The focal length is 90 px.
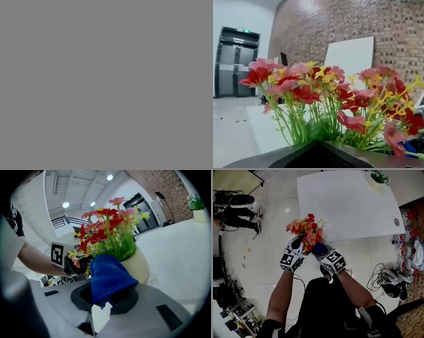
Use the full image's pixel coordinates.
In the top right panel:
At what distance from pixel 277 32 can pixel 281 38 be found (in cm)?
76.1

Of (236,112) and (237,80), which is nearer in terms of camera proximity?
(236,112)

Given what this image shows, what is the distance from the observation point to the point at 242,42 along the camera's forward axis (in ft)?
12.27

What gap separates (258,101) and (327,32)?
11.839 feet

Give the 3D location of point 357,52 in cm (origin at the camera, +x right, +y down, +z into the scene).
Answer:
(62.3, -52.4, 147.6)

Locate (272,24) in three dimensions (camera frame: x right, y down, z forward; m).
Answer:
(-2.496, -3.339, 4.598)

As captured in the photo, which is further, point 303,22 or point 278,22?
point 278,22

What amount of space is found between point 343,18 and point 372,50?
1.04 m

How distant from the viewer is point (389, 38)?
122.3 cm

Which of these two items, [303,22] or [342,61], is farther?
[303,22]

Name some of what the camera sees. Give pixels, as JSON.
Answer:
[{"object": "flowers", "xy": [326, 99]}]

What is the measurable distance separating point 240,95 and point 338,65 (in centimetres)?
477.6

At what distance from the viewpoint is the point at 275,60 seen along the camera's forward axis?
385.4cm

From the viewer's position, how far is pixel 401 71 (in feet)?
3.66

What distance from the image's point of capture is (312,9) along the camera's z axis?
2.45 metres

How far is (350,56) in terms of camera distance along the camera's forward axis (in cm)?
154.7

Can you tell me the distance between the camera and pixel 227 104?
2636mm

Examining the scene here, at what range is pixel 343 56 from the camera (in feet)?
5.38
